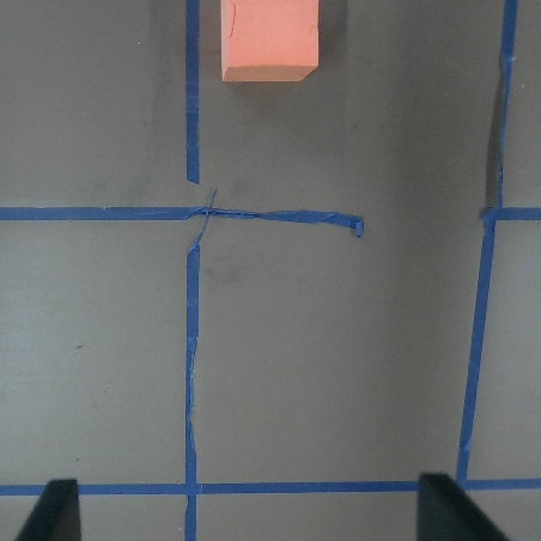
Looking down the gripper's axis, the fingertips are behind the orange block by 22 cm.
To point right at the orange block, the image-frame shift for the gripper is up.
